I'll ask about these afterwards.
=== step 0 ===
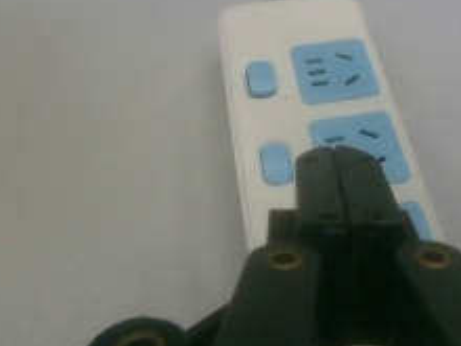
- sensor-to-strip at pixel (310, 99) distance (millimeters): 190
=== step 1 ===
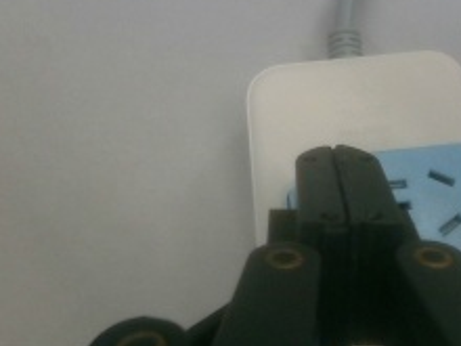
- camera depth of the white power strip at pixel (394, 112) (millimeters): 133
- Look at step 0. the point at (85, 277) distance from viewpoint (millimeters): 196
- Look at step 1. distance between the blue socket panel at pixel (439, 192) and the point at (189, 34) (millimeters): 114
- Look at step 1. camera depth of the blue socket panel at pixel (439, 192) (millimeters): 124
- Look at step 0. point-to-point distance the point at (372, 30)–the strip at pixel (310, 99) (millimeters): 84
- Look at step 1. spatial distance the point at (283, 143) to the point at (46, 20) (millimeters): 121
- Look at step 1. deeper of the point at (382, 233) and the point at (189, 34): point at (189, 34)
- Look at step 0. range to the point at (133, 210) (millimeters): 208
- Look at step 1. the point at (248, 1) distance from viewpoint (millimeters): 185
